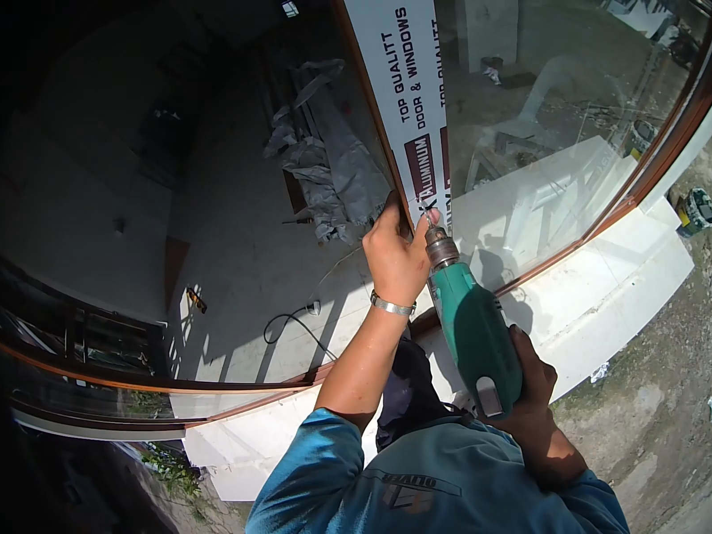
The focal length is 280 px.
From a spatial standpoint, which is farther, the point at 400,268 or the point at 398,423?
the point at 398,423

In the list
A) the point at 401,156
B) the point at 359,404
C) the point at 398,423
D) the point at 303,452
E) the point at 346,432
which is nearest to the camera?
the point at 401,156

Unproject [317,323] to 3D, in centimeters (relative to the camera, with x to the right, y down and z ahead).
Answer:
(-19.4, 27.9, 133.8)

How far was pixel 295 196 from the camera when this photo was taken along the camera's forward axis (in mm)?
1682

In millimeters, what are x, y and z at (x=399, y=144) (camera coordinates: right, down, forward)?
(32, -100, 206)

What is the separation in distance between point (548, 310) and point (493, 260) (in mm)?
356

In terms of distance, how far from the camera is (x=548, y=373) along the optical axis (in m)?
0.20

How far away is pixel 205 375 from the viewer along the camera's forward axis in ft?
4.66

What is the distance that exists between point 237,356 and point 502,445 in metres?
1.44

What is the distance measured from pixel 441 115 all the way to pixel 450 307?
162 millimetres

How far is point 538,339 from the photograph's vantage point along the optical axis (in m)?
1.03

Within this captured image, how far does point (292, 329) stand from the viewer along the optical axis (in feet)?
4.51

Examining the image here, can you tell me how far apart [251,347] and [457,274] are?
1425 mm

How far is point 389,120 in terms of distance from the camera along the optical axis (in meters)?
0.18

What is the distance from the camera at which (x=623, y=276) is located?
93.6 centimetres

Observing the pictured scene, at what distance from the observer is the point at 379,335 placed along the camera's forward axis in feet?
1.01

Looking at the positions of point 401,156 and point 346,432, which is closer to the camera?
point 401,156

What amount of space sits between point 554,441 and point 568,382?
1183 millimetres

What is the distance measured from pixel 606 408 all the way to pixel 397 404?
1400 millimetres

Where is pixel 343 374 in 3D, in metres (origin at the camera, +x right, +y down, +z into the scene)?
(-0.019, 0.132, 0.322)

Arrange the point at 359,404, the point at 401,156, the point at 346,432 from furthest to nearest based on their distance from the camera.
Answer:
1. the point at 359,404
2. the point at 346,432
3. the point at 401,156

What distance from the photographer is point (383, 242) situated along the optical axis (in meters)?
0.28
